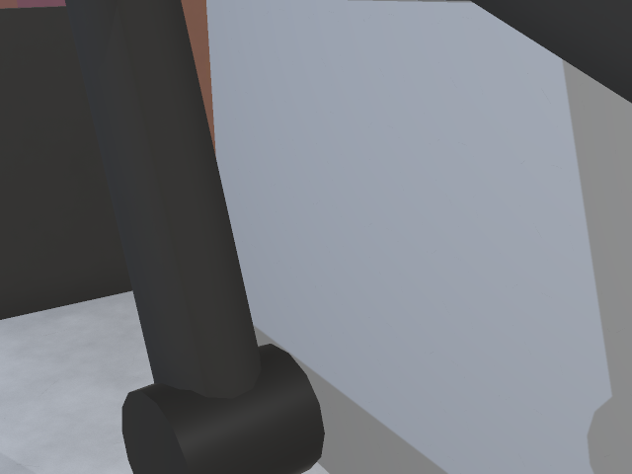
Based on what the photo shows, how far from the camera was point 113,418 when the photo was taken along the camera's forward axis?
0.604 m

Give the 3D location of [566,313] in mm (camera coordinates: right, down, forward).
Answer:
(150, 46, 474)

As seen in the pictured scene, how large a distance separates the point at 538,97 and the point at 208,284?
9.27 inches

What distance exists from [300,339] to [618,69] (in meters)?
0.660

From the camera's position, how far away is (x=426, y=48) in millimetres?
541

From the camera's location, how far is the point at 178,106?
0.344m

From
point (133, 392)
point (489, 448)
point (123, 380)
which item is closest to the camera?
point (133, 392)

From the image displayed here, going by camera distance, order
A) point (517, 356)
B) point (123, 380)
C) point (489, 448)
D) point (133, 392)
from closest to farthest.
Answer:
point (133, 392) < point (517, 356) < point (489, 448) < point (123, 380)

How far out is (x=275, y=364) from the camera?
14.63 inches

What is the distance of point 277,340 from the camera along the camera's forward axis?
0.831 m

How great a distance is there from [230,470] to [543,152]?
26.1 centimetres

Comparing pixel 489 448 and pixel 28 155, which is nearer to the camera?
pixel 489 448

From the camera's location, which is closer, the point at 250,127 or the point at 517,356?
the point at 517,356

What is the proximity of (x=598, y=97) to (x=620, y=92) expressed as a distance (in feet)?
0.969

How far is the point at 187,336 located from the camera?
345mm

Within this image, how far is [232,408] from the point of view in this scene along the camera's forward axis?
1.137ft

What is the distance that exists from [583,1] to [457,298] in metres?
0.433

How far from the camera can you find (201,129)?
35.4cm

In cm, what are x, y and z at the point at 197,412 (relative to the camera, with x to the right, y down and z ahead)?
(-5.1, 7.5, 33.9)

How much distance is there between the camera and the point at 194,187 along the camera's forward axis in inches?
13.60

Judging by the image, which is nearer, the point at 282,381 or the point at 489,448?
the point at 282,381

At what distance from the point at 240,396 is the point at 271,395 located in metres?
0.015

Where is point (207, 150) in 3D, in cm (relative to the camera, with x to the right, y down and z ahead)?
(-4.9, -3.9, 35.5)
